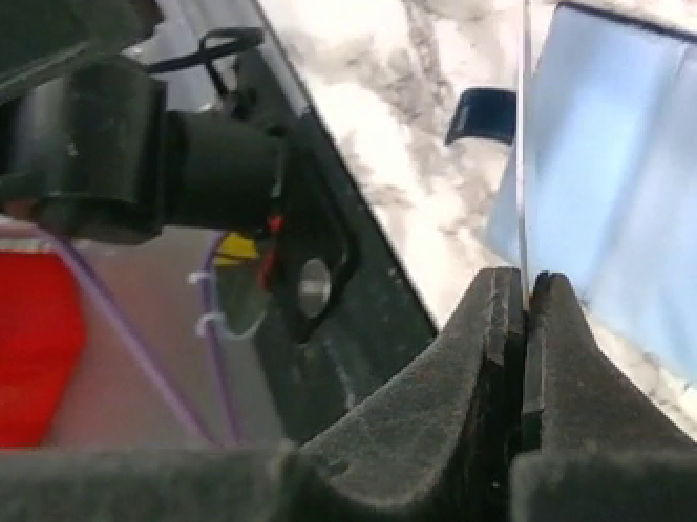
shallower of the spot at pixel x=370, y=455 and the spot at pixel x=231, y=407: the spot at pixel x=370, y=455
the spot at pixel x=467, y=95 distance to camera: 0.340 metres
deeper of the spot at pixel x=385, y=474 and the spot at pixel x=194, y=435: the spot at pixel x=194, y=435
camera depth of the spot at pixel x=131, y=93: 0.458 metres
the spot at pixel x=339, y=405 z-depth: 0.465 metres
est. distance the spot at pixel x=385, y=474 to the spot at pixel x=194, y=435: 0.552 metres
